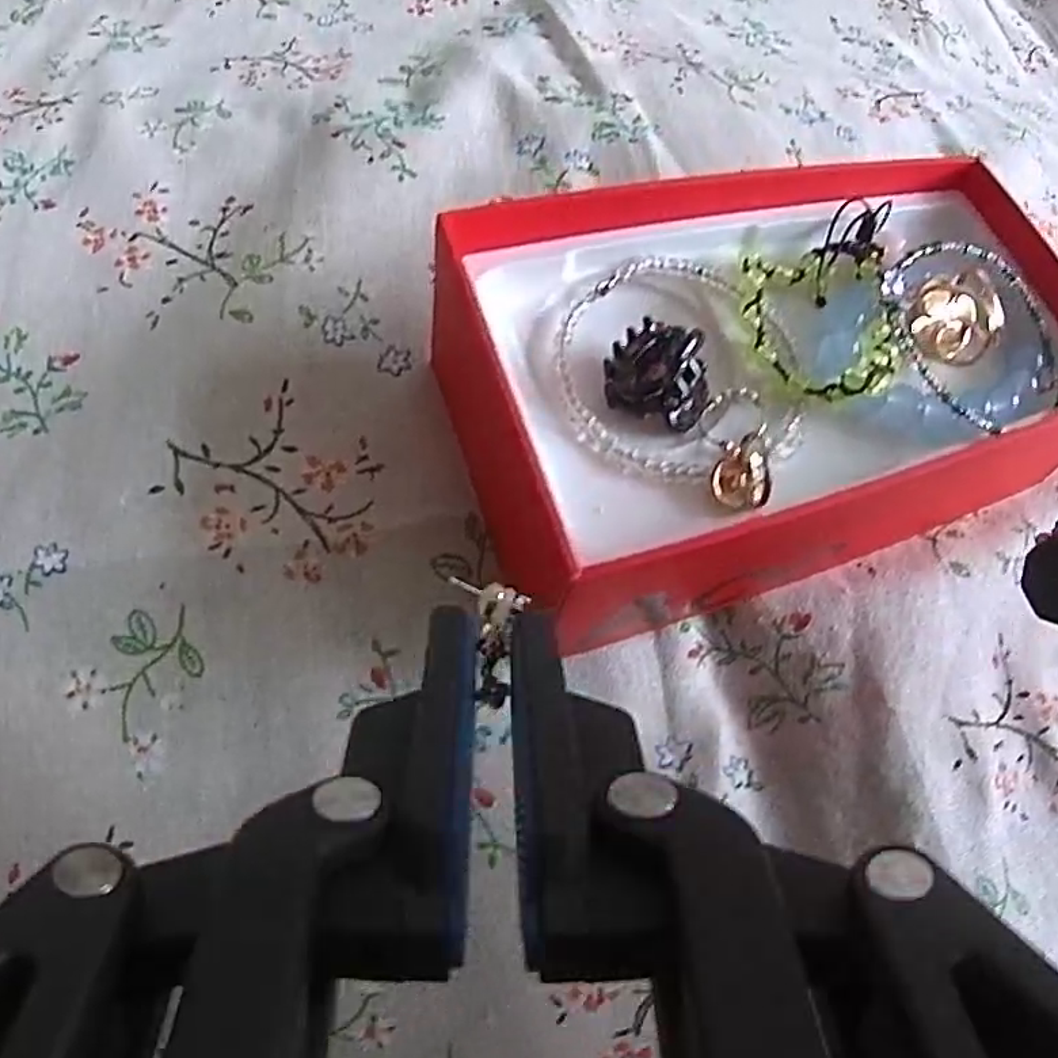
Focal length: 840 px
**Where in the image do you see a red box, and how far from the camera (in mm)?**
x=512, y=442, 165 mm

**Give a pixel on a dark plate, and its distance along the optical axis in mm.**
I can't tell, because I don't see any dark plate.

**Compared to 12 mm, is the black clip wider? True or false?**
true

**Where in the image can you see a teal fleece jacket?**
The camera can't see the teal fleece jacket from here.

